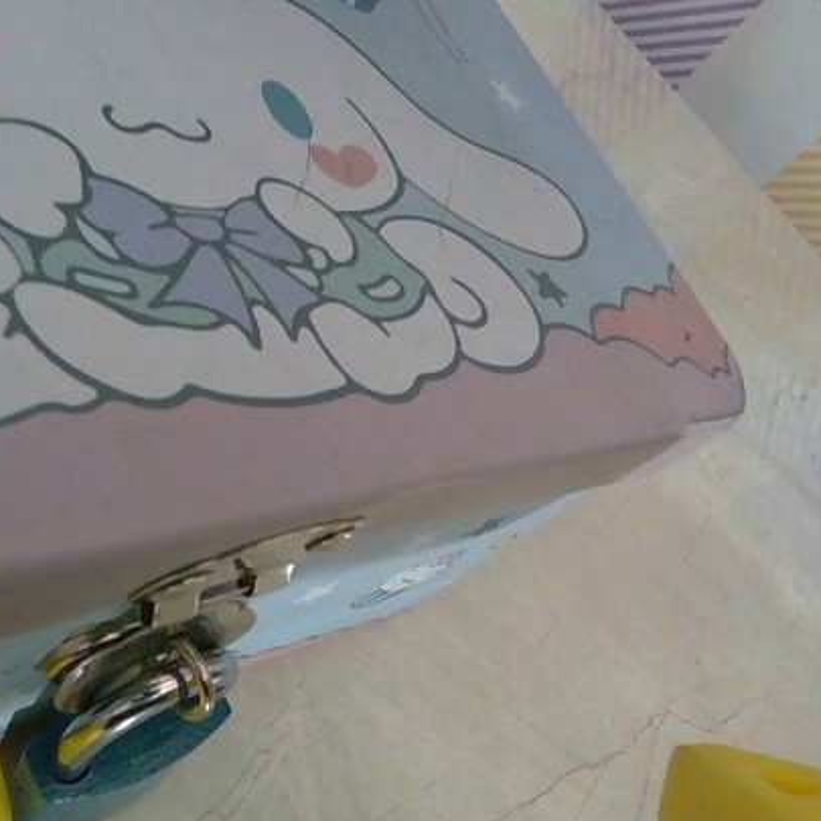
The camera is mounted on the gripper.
Say the padlock located at [126, 728] is blown leftward. Does it drift toward the edge or the middle of the image?
The edge.
Would a gripper nudging the shiny silver clasp located at [238, 578] straight to the image's closest side edge push it right or left?
Left.
If something struck the padlock located at [126, 728] on its left as seen in the photo, would the padlock located at [126, 728] move toward the edge or the middle of the frame?
The middle.
